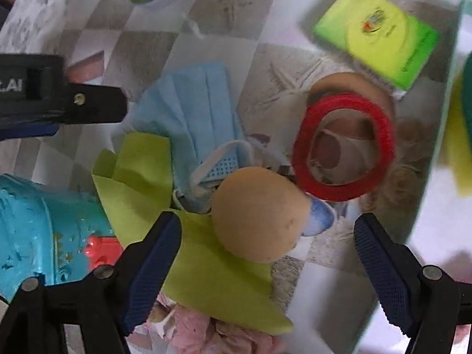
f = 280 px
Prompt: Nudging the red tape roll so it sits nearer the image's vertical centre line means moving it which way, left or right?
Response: left

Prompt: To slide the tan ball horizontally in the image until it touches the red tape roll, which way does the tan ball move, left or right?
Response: right

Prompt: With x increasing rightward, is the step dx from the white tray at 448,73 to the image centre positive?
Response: no

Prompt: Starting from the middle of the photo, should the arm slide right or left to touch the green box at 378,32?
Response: right

